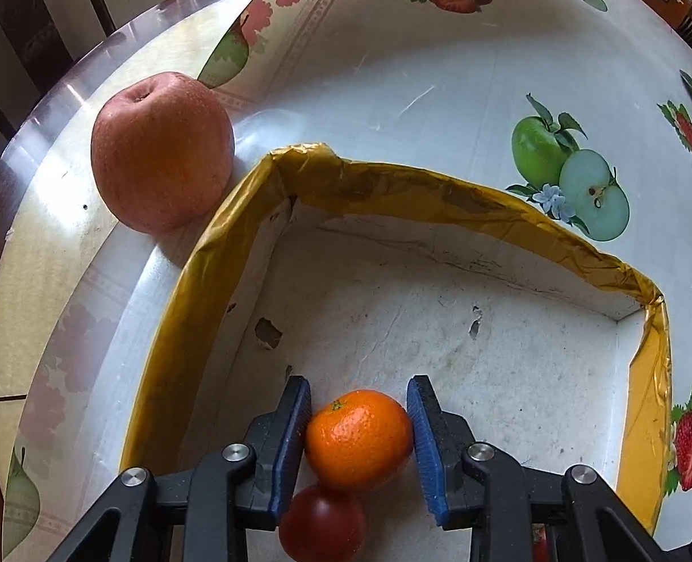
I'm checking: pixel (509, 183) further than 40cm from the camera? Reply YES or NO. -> NO.
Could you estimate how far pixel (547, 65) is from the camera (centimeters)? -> 18.1cm.
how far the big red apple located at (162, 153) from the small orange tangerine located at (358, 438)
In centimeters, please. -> 12.2cm.
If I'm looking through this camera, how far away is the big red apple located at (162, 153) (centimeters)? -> 11.6cm.
